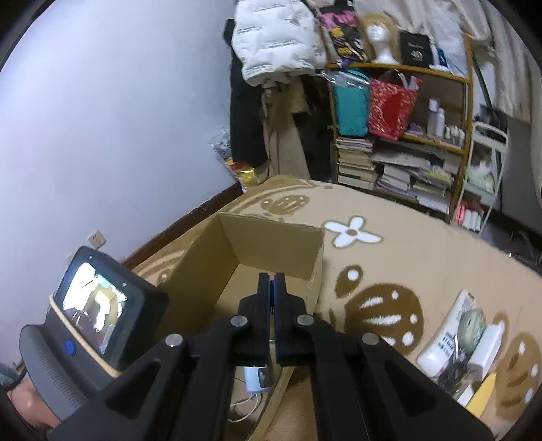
Query: Depth of the spot at pixel <300, 208> from the viewer?
1. 46.4 centimeters
2. 81.5 centimeters
Result: 1
Query: Give me the depth of the spot at pixel <424, 247>.
1. 57.0 centimeters
2. 30.3 centimeters
3. 16.1 centimeters
Result: 2
Query: How far away does the spot at pixel <440, 188> sit from the point where this was shot?
1. 19.6 centimeters
2. 78.9 centimeters
3. 39.3 centimeters
Result: 2
Query: distance from camera to the spot at pixel <172, 256>?
1. 42.6 centimeters
2. 70.7 centimeters
Result: 1
